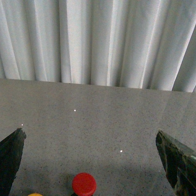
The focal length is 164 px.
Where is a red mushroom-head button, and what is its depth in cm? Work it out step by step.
Position in the image: (84, 184)
Edges: (71, 184), (96, 184)
Size in the image = 96 - 71 = 25 px
Real size ≈ 3.8 cm
Depth = focal length × real size / size in the image = 164 × 3.8 / 25 = 24.9 cm
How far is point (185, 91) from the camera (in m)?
0.65
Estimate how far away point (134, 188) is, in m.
0.31
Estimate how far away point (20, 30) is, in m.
0.64
